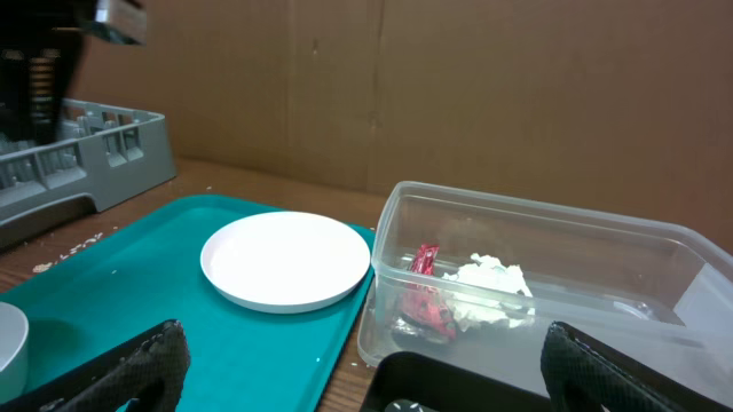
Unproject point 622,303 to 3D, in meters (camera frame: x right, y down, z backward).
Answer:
(0.291, 0.112, -0.413)

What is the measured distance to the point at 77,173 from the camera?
0.472m

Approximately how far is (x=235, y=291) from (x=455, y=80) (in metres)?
0.412

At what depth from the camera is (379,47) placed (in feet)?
1.807

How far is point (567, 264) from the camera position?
1.389 ft

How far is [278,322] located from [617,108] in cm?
51.0

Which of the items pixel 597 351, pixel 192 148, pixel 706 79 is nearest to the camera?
pixel 597 351

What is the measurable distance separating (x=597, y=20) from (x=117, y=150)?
671mm

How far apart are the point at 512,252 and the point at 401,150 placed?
0.252 metres

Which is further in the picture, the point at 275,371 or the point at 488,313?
the point at 275,371

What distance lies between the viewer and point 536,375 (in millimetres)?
277

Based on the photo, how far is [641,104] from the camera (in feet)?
1.606

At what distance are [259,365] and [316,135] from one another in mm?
416

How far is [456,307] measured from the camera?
0.270m

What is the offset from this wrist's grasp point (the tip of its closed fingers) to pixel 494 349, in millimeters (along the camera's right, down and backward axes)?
(98, 74, -183)

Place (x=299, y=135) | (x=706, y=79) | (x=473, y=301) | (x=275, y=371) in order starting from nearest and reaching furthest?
(x=473, y=301)
(x=275, y=371)
(x=706, y=79)
(x=299, y=135)

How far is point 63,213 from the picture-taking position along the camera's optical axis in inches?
18.36

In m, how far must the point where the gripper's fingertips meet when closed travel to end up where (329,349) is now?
0.249

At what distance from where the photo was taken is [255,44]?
1.967 feet

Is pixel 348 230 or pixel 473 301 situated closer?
pixel 473 301

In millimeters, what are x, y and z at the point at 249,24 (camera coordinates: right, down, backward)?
(-182, -287, -589)

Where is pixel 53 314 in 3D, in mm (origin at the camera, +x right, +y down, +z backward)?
(-278, 99, -330)

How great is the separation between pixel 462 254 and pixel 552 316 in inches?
7.65

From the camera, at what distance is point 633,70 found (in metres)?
0.476

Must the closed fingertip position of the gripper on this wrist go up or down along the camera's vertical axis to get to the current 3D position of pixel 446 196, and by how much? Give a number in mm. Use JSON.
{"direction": "up", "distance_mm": 44}

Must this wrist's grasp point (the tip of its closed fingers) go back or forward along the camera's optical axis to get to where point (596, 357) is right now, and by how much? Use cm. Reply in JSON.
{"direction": "back", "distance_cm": 2.1}

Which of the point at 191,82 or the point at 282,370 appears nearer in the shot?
the point at 282,370
